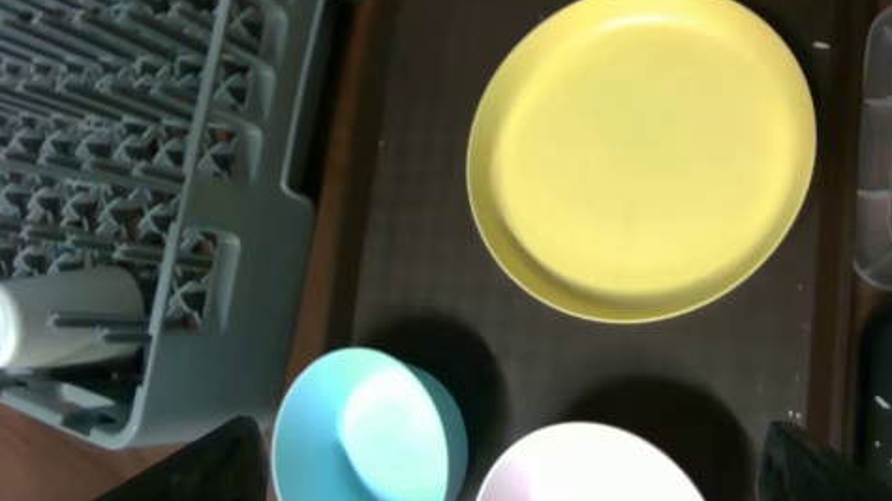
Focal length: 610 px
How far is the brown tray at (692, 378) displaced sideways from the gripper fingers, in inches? 3.7 right
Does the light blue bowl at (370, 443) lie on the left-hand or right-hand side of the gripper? left
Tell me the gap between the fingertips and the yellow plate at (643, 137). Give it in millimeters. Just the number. 274
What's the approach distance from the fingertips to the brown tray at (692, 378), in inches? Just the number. 7.3
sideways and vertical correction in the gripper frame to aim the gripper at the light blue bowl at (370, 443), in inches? 3.4 left, 7.9 down
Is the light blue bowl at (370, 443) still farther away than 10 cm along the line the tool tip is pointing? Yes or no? Yes.
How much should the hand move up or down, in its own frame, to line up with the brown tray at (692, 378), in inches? 4.7 down
